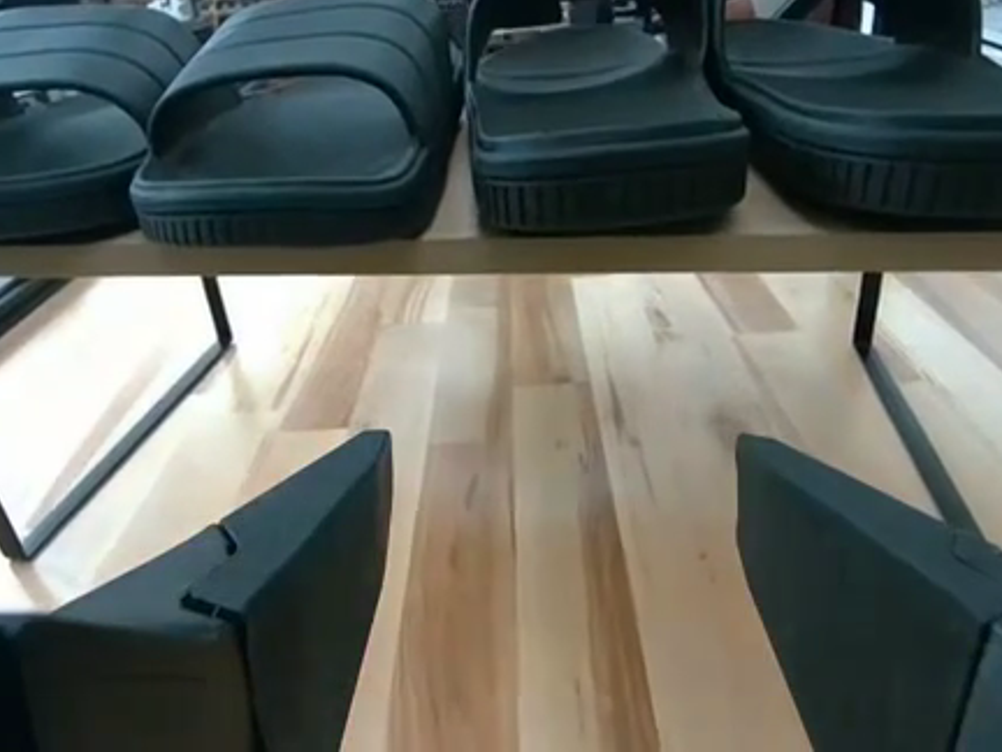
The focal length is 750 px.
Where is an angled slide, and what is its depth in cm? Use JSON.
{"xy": [608, 138], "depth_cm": 19.9}
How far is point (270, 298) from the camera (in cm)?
56.1
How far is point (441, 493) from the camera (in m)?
0.35
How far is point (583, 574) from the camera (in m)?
0.30
